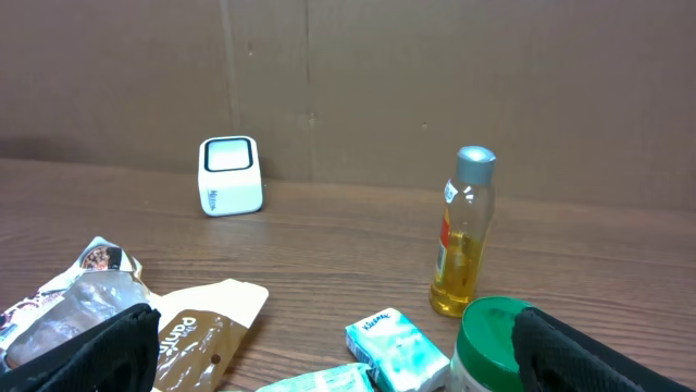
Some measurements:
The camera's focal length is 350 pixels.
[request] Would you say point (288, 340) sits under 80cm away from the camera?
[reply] Yes
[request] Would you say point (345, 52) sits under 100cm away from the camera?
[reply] Yes
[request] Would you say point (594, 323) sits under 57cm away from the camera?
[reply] Yes
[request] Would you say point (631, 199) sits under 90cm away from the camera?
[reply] Yes
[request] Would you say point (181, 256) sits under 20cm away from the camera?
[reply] No
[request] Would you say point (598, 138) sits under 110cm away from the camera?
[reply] Yes
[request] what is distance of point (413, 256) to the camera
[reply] About 44.1cm
